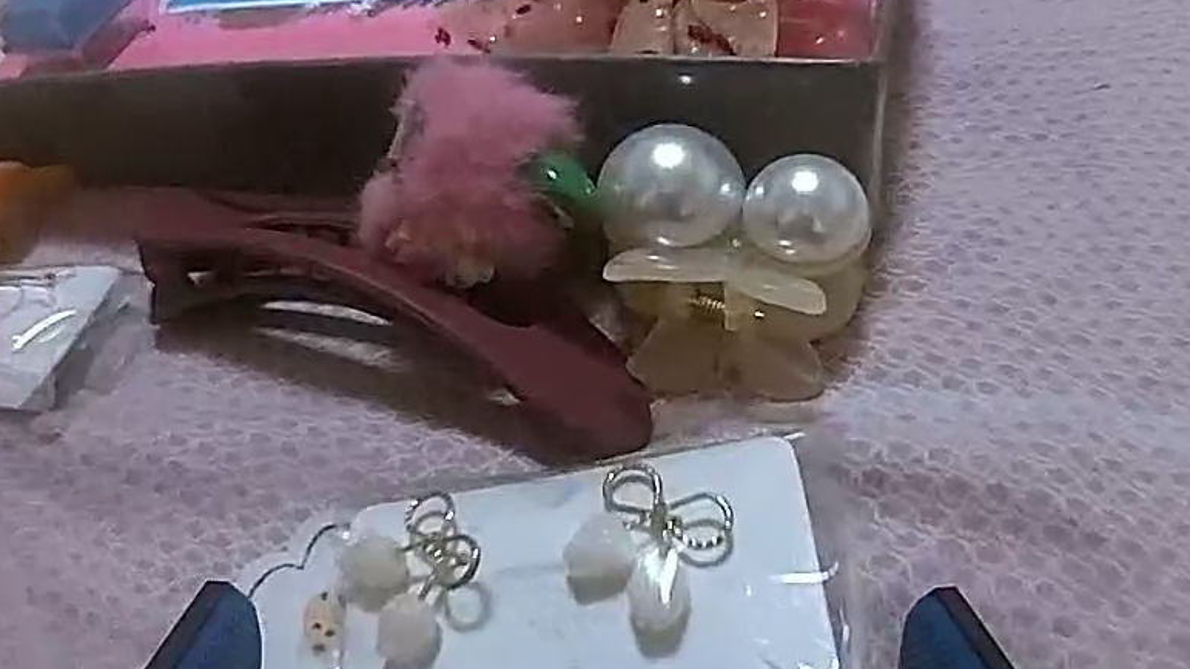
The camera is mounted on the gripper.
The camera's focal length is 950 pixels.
- Suppose the picture is shown in a mirror. Does the small blue box near 68,3 then appear on the left?
(A) no
(B) yes
- A
- If the image centre were the origin and the x-axis pointed right, would the shallow box near 359,97's x value be positive or negative?
(A) positive
(B) negative
- B
